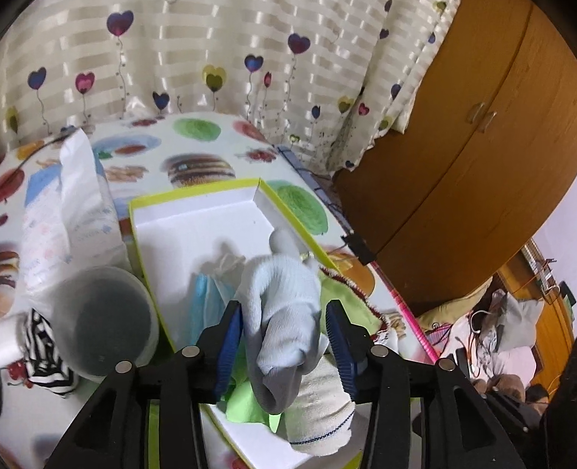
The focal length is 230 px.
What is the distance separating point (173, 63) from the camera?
0.361 m

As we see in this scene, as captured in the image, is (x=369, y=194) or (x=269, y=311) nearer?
(x=269, y=311)

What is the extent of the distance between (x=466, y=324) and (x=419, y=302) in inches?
9.86

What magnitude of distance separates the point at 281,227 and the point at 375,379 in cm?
20.5

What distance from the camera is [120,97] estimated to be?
355mm

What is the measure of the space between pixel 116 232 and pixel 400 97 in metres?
0.902

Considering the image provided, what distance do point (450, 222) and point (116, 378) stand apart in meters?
0.940

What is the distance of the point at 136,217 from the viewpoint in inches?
7.58

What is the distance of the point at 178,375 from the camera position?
0.195 feet

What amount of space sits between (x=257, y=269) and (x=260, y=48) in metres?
0.543

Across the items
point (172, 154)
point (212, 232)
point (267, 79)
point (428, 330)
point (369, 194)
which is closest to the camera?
point (212, 232)

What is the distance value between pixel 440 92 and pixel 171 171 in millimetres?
898

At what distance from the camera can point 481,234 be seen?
24.42 inches

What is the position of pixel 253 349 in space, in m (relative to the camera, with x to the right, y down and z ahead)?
(-0.016, 0.053, 0.099)

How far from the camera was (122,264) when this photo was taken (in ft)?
0.390

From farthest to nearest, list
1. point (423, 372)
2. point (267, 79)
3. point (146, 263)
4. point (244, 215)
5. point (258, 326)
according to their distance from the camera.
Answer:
1. point (267, 79)
2. point (244, 215)
3. point (146, 263)
4. point (258, 326)
5. point (423, 372)

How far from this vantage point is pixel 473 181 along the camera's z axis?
610mm

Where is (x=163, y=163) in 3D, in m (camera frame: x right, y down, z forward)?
(-0.172, -0.101, 0.281)

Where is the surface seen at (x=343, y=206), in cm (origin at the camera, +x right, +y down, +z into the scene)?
(26.0, -13.3, 106.8)

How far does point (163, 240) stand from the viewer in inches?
7.96

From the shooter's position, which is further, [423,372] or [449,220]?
[449,220]

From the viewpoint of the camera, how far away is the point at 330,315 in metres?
0.105
